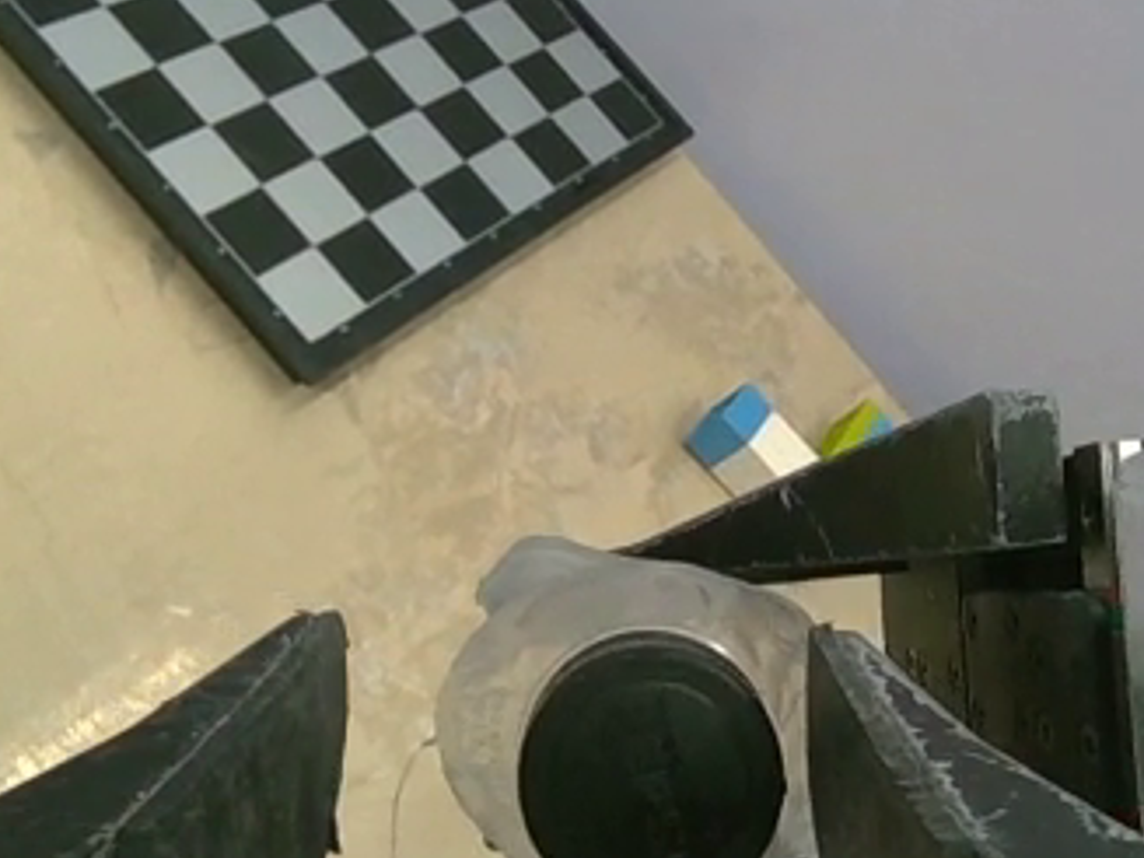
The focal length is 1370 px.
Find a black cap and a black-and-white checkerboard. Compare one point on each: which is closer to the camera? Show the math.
Black cap: at (652, 782), depth ≈ 15.1 cm
Black-and-white checkerboard: at (302, 40), depth ≈ 65.6 cm
Depths: 15.1 < 65.6
Closer to the camera: black cap
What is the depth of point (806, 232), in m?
0.81
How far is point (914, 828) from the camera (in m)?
0.09
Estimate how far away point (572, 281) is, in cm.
70.6
